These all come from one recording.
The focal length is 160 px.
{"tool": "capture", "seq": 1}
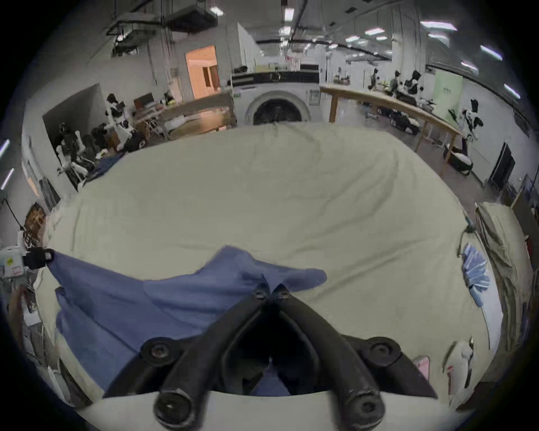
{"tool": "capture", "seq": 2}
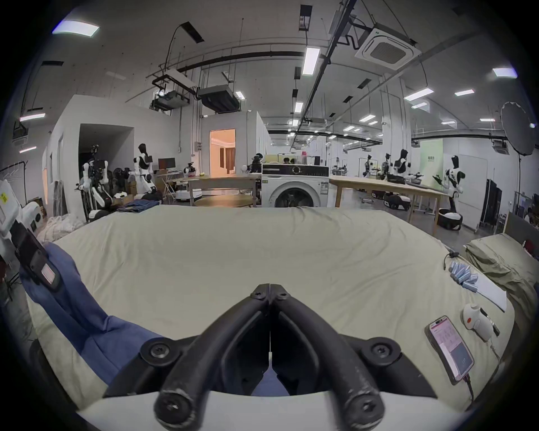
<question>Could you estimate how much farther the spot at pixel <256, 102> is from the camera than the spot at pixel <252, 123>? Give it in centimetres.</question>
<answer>140.1</answer>
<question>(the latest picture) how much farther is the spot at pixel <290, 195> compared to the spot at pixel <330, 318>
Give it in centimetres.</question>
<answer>114.9</answer>
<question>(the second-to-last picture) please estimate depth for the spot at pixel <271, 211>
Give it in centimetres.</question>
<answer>30.2</answer>
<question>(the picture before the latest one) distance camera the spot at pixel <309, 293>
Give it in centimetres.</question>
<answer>19.9</answer>
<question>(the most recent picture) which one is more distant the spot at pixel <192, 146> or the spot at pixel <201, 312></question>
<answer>spot at pixel <192, 146></answer>
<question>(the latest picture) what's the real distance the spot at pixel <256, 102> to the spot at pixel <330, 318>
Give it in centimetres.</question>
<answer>915.0</answer>
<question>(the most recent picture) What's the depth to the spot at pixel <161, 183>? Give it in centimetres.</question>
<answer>400.7</answer>
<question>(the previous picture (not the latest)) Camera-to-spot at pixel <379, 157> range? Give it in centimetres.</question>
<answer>42.6</answer>
